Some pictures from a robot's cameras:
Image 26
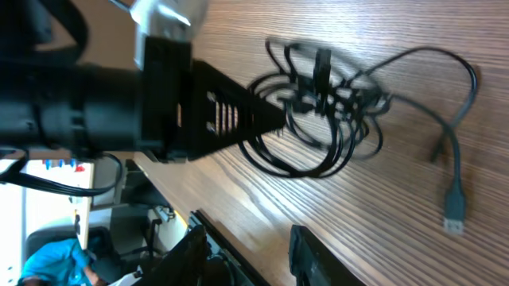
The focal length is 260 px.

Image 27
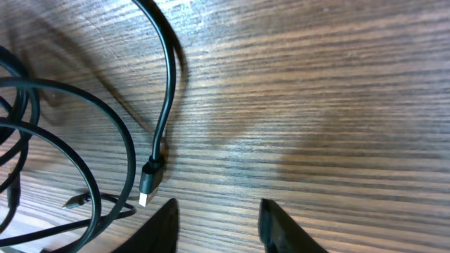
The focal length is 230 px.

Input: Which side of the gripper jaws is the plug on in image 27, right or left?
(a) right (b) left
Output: b
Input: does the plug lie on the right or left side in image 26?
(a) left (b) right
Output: b
